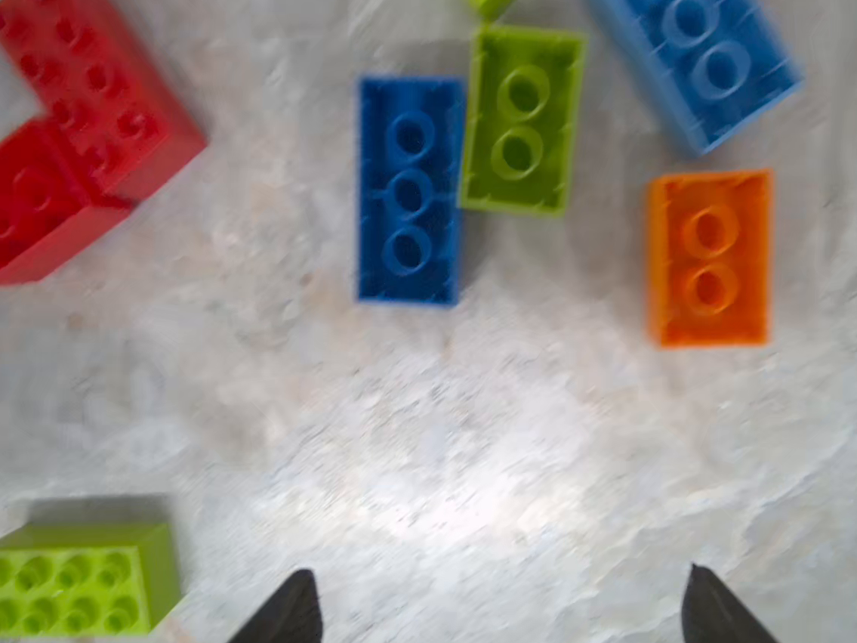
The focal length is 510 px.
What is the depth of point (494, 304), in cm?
17.9
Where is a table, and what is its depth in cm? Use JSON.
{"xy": [457, 512], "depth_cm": 18.9}
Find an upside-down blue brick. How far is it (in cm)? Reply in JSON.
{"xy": [411, 188], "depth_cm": 16.0}
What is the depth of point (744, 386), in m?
0.175
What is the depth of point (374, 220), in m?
0.161
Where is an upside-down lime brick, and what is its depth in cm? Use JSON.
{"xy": [522, 122], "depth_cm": 15.4}
